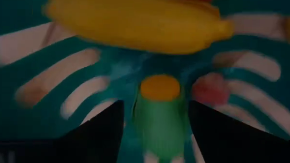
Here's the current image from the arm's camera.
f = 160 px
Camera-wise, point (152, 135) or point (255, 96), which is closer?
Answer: point (152, 135)
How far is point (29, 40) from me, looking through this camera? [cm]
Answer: 13.6 cm
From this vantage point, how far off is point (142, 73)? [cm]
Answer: 13.7 cm
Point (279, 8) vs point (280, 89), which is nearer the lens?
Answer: point (279, 8)
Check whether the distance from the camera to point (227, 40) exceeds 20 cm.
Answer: no
